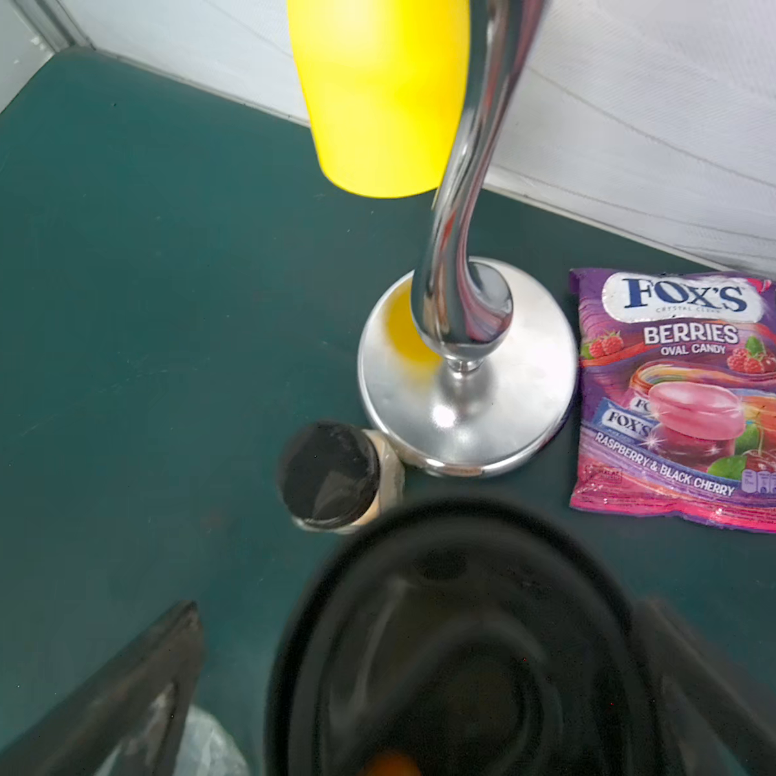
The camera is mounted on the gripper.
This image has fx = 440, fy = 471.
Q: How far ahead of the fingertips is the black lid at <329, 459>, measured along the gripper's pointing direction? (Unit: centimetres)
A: 9.1 centimetres.
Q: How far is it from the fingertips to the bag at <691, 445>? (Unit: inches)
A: 8.9 inches.
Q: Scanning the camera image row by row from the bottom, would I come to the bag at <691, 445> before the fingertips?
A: No.
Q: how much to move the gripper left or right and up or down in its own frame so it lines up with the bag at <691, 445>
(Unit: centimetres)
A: 16.2 centimetres to the right; 5.6 centimetres down.
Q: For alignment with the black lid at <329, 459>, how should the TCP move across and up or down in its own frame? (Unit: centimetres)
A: 3.5 centimetres to the left; 2.4 centimetres down.
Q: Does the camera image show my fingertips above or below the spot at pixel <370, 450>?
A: Below.
